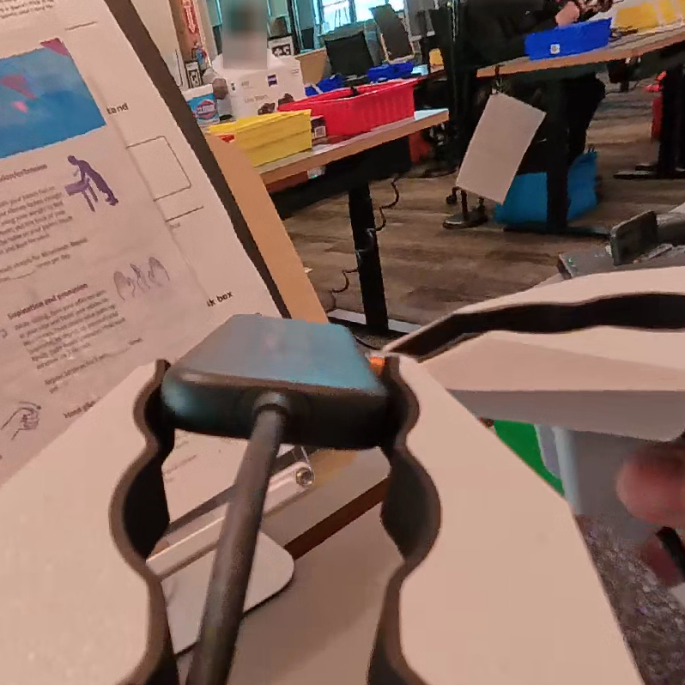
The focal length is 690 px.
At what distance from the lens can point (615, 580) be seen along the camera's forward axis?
8.4 centimetres

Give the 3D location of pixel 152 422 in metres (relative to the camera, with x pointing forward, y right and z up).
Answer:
(0.117, -0.033, -0.015)

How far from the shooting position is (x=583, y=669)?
7.1 cm

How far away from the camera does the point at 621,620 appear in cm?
7.8

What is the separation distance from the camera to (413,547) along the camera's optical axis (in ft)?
0.331

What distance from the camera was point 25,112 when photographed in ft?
1.275

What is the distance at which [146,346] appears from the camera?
38.7cm

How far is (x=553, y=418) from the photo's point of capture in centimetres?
15.7

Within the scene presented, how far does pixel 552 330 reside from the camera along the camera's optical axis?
186 mm

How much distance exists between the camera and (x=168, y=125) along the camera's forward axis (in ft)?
1.435
